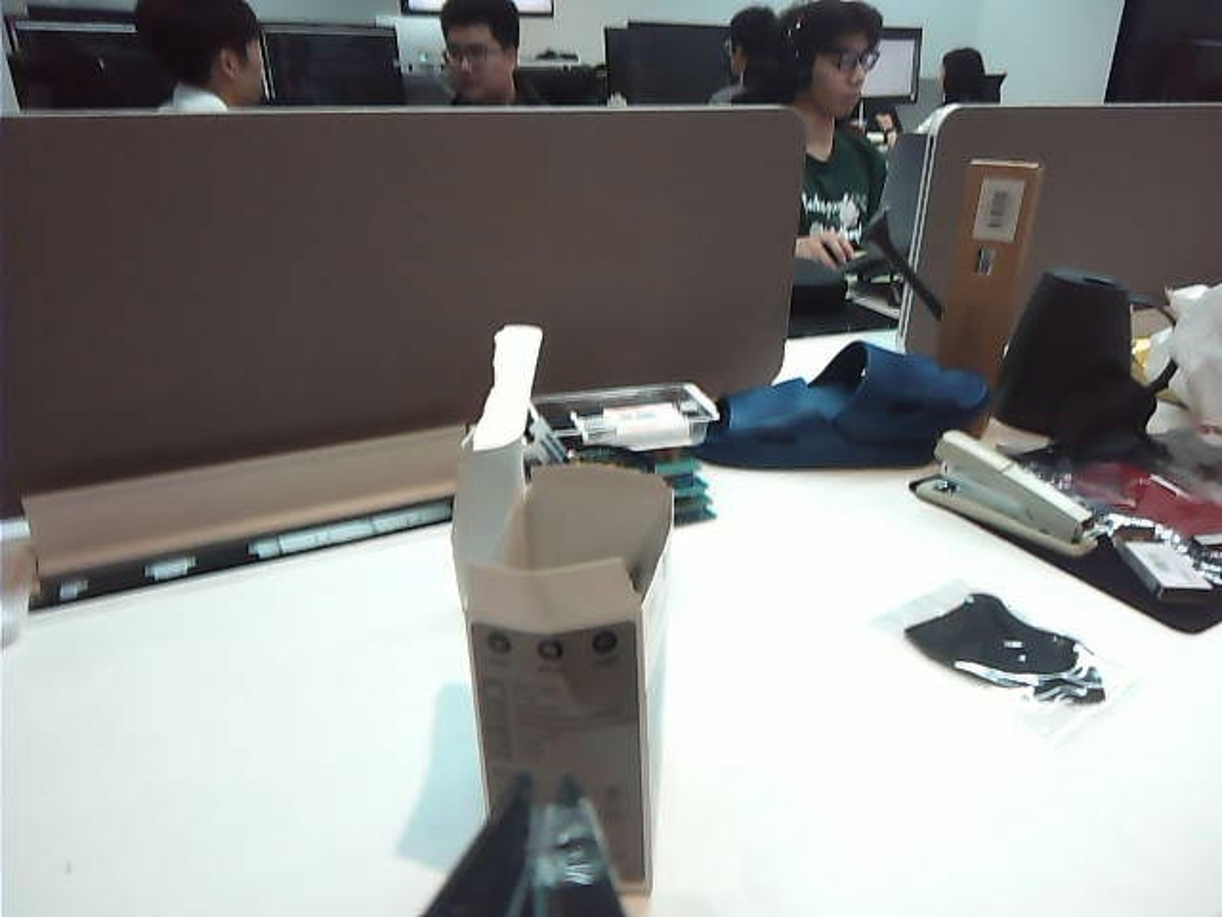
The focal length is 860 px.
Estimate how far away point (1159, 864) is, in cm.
45.5
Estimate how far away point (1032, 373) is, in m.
0.994
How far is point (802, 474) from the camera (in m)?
0.891
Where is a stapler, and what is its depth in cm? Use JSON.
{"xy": [982, 486], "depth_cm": 79.7}
